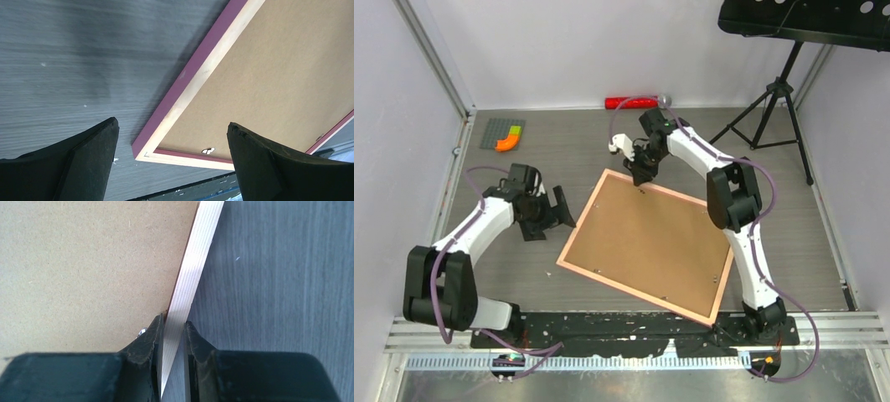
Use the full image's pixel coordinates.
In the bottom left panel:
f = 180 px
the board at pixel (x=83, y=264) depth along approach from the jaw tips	0.038m
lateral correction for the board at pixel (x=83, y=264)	left
